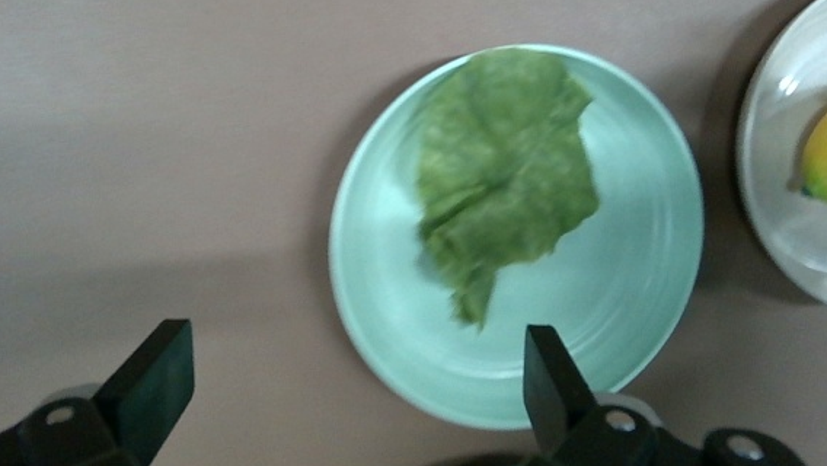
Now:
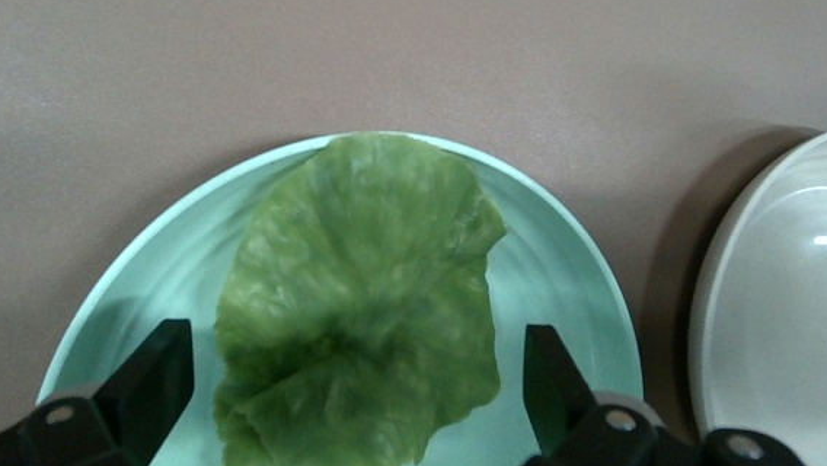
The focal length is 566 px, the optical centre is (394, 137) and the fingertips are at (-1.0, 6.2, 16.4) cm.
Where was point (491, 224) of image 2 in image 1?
[579, 97]
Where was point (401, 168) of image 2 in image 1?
[515, 68]
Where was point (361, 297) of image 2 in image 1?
[501, 154]
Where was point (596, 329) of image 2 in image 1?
[662, 158]
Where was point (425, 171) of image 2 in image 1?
[532, 68]
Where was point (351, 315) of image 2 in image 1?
[496, 166]
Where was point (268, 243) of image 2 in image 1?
[439, 129]
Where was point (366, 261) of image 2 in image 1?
[501, 131]
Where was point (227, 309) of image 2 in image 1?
[421, 172]
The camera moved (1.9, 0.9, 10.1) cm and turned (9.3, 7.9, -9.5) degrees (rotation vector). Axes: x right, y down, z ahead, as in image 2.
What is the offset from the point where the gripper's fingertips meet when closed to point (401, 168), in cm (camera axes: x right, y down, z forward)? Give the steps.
In image 1: (515, 68)
Lens distortion: small
Corrected for the turn = (515, 68) rotated by (-9.3, -7.9, 9.5) degrees = (437, 174)
Disparity in x = 437 - 401 = 36 px
Pixels from centre = 437 - 394 = 43 px
Depth = (focal length * move right - pixels from centre * move ahead) / disparity = (566 * 1.9 - 43 * 10.1) / 36 = (1075.4 - 434.3) / 36 = 641.1 / 36 = 17.8 cm
Right of the camera = (x - centre x) * depth / focal length = (401 - 394) * 17.8 / 566 = 0.2 cm
Down from the camera = (y - centre y) * depth / focal length = (168 - 137) * 17.8 / 566 = 1.0 cm
Offset = (right, down, depth) - fingertips = (0.2, 1.0, 17.8) - (-1.0, 6.2, 16.4) = (1.2, -5.2, 1.4) cm
If I closed now, would that point be between the fingertips? no
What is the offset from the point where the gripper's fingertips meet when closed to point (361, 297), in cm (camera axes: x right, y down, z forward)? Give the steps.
In image 1: (501, 154)
Lens distortion: small
Corrected for the turn = (501, 154) rotated by (-9.3, -7.9, 9.5) degrees = (411, 257)
Disparity in x = 411 - 361 = 50 px
Pixels from centre = 411 - 394 = 17 px
Depth = (focal length * move right - pixels from centre * move ahead) / disparity = (566 * 1.9 - 17 * 10.1) / 50 = (1075.4 - 171.7) / 50 = 903.7 / 50 = 18.1 cm
Right of the camera = (x - centre x) * depth / focal length = (361 - 394) * 18.1 / 566 = -1.1 cm
Down from the camera = (y - centre y) * depth / focal length = (297 - 137) * 18.1 / 566 = 5.1 cm
Offset = (right, down, depth) - fingertips = (-1.1, 5.1, 18.1) - (-1.0, 6.2, 16.4) = (-0.1, -1.1, 1.7) cm
If I closed now, would that point be between the fingertips? no
